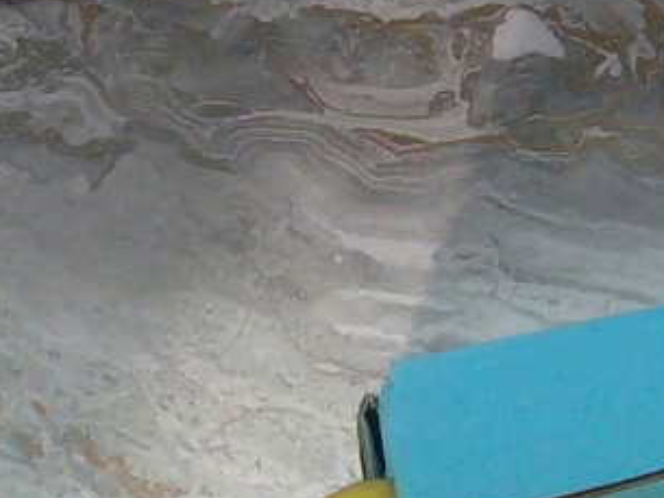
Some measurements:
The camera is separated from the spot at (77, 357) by 0.236 meters.
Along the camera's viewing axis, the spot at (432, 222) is 0.241 meters out.
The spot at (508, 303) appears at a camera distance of 0.234 meters.
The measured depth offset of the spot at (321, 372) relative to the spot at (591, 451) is 0.143 meters.
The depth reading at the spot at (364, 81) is 0.254 meters.
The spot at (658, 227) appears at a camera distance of 0.238 meters.
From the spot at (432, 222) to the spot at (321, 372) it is 0.052 meters.
